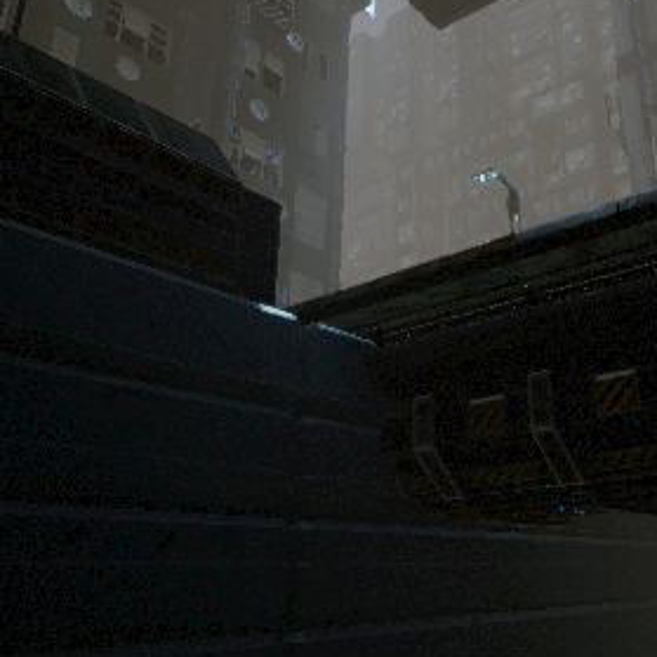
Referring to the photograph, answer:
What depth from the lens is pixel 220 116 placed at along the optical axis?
68.5ft

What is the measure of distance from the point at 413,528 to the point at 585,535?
13.7 ft

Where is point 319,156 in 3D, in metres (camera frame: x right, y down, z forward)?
(-0.13, -5.81, 25.61)

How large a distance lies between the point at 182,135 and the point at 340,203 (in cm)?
1818

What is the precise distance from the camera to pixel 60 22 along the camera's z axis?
18.2 m

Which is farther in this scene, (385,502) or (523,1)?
(523,1)

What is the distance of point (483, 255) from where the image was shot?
619cm

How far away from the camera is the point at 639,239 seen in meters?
5.93

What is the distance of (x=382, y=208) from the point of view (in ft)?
227

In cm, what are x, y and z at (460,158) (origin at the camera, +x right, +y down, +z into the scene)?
(1096, -1392, 6003)

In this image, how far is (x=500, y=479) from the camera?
7.06 m

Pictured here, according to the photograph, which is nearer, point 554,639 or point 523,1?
point 554,639

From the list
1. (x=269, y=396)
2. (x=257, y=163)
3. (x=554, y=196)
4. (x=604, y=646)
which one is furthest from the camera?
(x=554, y=196)

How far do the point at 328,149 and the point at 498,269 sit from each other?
20.2 metres

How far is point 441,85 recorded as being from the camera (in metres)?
65.5

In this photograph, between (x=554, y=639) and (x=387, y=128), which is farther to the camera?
(x=387, y=128)

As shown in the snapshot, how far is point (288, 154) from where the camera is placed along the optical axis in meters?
22.4

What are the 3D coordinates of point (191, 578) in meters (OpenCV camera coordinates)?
(-0.95, 1.87, 6.19)

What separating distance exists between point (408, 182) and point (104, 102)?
61931 mm

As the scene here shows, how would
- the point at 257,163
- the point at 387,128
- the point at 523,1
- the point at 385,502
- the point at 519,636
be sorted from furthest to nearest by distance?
the point at 387,128 > the point at 523,1 > the point at 257,163 > the point at 519,636 > the point at 385,502

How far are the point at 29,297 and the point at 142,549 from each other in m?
1.96

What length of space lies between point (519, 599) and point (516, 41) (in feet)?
203

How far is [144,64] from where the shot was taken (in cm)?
2146
